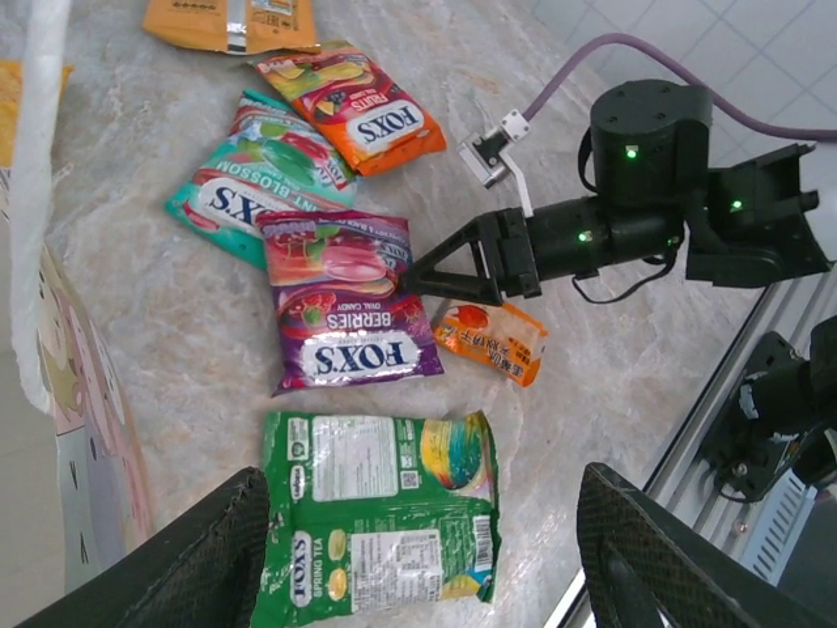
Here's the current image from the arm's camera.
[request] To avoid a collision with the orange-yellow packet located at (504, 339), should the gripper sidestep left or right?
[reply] left
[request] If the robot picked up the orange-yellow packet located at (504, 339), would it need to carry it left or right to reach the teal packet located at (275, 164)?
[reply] left
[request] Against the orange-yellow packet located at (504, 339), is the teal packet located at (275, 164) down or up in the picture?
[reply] up
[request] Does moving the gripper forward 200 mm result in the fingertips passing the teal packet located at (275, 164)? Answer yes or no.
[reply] no
